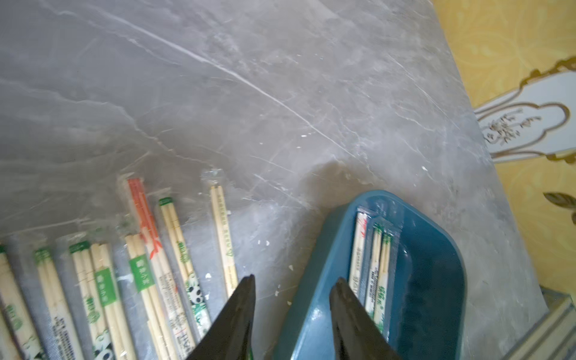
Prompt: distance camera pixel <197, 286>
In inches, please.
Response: 7.4 in.

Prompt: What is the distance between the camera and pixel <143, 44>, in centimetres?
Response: Pixel <143, 44> sits about 21.8 cm away.

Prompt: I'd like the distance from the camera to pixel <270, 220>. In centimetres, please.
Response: Looks like 22.4 cm.

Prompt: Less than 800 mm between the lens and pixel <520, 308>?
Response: Yes.

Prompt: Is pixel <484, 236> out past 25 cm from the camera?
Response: Yes.

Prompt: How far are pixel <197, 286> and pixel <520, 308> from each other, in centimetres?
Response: About 49.4 cm apart.

